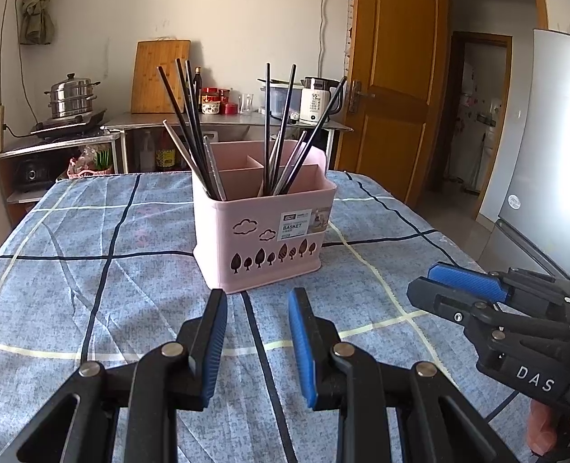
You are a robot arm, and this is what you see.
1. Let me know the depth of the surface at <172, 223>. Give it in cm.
38.3
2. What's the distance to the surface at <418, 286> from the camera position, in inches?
5.9
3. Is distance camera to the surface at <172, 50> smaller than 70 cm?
no
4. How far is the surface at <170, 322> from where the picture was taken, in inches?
9.3
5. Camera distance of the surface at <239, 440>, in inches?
6.1
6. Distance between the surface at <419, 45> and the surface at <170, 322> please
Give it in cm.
185.7
